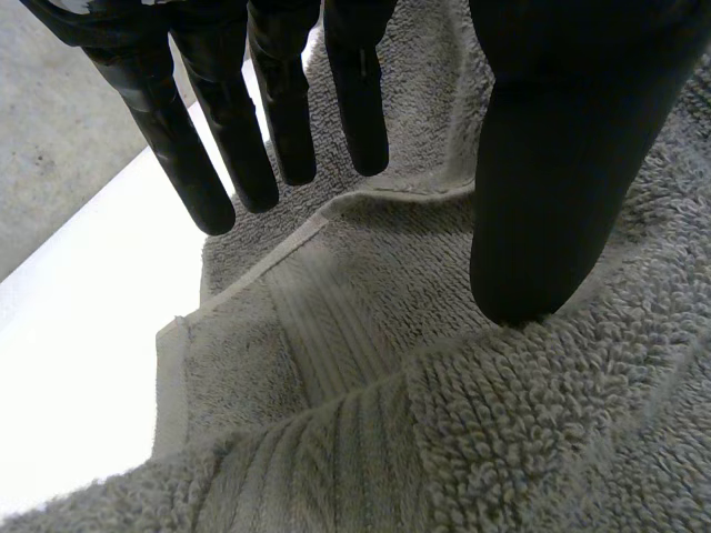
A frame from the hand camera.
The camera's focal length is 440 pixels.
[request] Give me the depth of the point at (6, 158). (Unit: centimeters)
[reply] Roughly 54.8 centimeters.
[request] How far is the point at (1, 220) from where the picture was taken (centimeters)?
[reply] Around 53.7 centimeters.
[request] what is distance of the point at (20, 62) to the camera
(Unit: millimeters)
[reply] Close to 571 millimeters.
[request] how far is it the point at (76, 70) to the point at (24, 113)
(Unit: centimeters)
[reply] About 10.8 centimeters.
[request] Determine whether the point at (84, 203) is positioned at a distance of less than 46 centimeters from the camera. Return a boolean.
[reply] False
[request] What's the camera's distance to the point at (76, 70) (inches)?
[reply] Approximately 24.8 inches.
